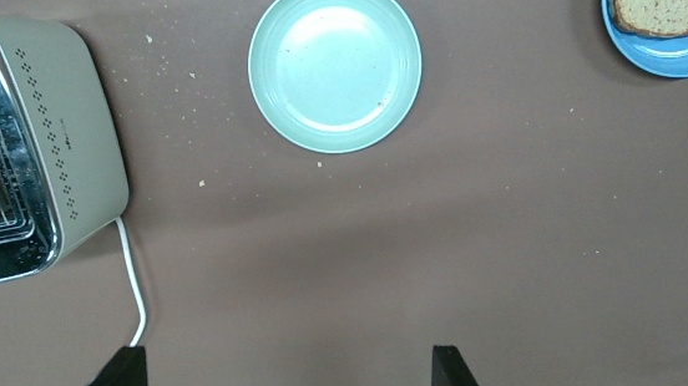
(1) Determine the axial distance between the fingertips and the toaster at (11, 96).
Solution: Approx. 26.0 cm
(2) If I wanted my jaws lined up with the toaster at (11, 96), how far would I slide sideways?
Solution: Left 25.8 cm
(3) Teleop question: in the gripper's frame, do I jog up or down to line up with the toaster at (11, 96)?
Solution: Up
